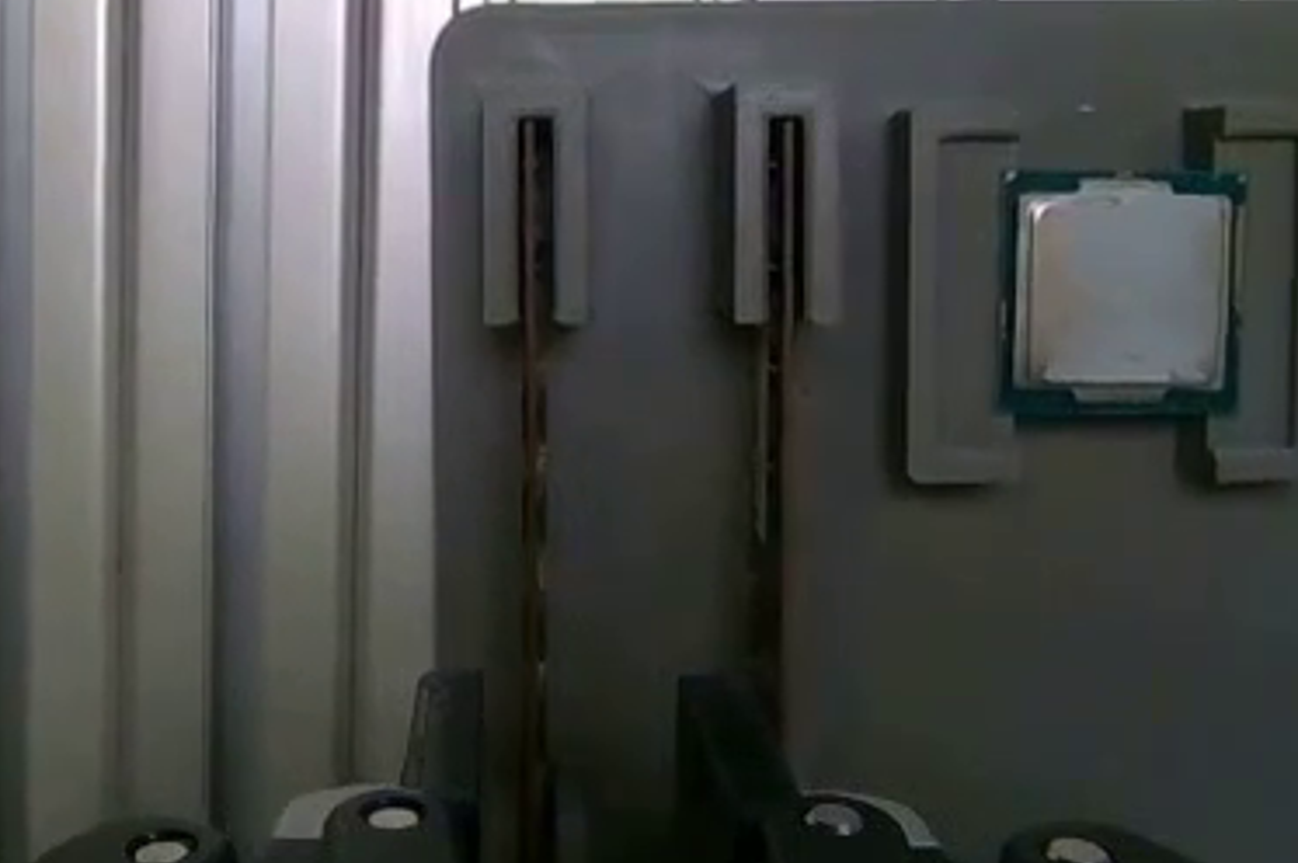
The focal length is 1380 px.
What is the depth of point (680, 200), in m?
0.216
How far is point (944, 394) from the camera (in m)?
0.210
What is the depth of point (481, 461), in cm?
22.0
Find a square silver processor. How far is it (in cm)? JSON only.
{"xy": [1122, 259], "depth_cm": 20.4}
